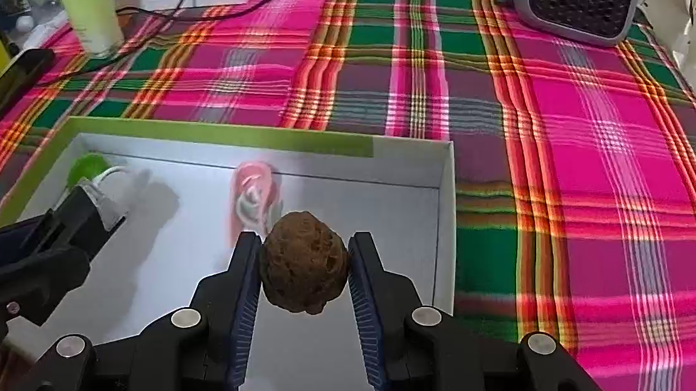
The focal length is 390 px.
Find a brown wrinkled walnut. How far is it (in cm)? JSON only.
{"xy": [305, 268], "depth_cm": 10.2}
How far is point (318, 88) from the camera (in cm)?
26.1
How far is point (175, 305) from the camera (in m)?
0.167
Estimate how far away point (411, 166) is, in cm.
18.3
